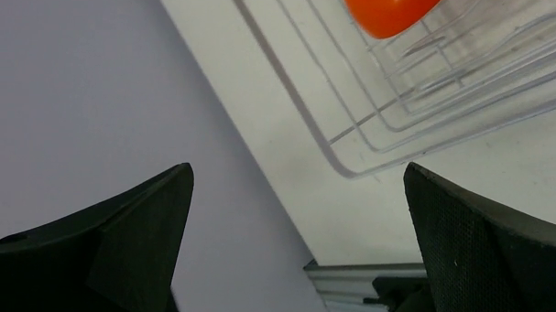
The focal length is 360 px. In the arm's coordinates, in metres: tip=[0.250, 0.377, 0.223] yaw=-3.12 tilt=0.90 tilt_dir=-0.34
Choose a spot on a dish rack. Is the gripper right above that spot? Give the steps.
Dish rack: at (493, 59)
Spot straight below the gripper: (517, 43)
Offset right in the picture ≈ -0.013 m
Offset up in the picture ≈ -0.017 m
Picture right, in the arm's axes = (cos(yaw), sin(yaw)) = (cos(-3.12), sin(-3.12)) = (-1.000, -0.022)
Picture up, in the arm's axes = (-sin(yaw), cos(yaw)) = (0.022, -1.000)
Move = offset right × picture right + offset up × picture up = -0.013 × (-1.000, -0.022) + (-0.017) × (0.022, -1.000) = (0.013, 0.017) m
Target = tip + move = (0.250, 0.377) + (0.013, 0.017) = (0.263, 0.394) m
Length of the move = √(0.013² + 0.017²) = 0.021 m
Lined up (within 0.02 m)? 0.021 ≥ 0.02, so no
